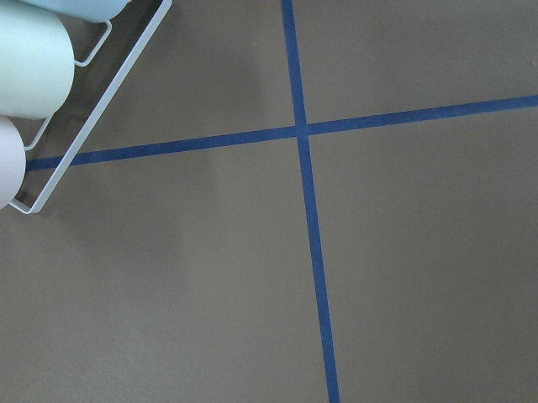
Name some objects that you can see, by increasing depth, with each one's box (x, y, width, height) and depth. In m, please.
white cup: [0, 0, 75, 119]; 0.236 m
white cup: [0, 116, 26, 93]; 0.251 m

